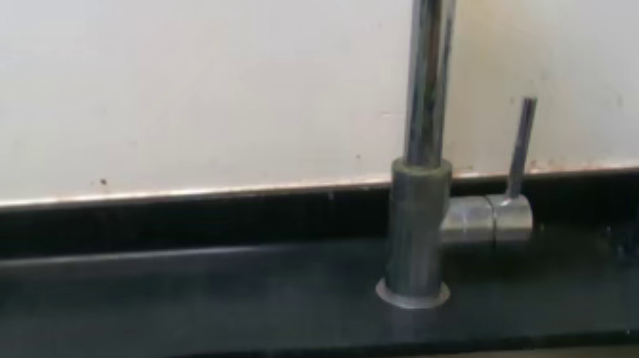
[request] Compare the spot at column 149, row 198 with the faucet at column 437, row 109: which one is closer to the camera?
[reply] Looks like the faucet at column 437, row 109.
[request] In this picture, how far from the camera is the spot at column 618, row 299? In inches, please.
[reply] Maybe 17.1 inches.
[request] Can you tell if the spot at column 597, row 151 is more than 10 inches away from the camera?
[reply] Yes.
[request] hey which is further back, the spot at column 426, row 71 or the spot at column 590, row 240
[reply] The spot at column 590, row 240 is farther.
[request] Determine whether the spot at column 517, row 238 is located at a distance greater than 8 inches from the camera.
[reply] Yes.
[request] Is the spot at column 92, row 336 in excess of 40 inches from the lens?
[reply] No.
